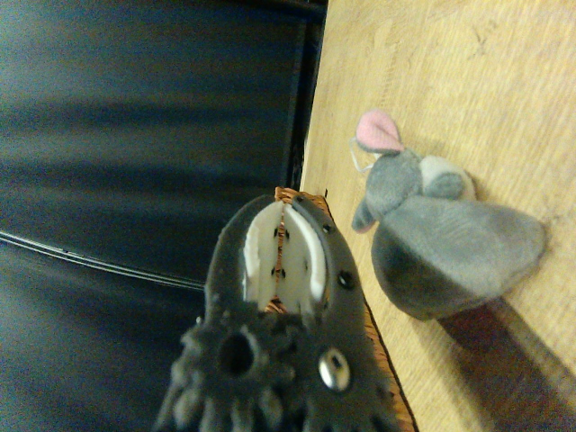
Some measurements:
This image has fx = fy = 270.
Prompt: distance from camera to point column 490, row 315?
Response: 84 mm.

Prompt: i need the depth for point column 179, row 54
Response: 597 mm.

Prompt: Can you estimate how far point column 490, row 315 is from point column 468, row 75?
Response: 94 mm.

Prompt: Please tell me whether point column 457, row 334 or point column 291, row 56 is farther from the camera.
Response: Point column 291, row 56.

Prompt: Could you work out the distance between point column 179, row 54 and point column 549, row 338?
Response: 694 mm.

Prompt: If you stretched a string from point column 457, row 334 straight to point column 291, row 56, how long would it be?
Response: 639 mm.

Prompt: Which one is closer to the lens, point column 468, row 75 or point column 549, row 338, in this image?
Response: Point column 549, row 338.

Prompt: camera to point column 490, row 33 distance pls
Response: 100 mm.

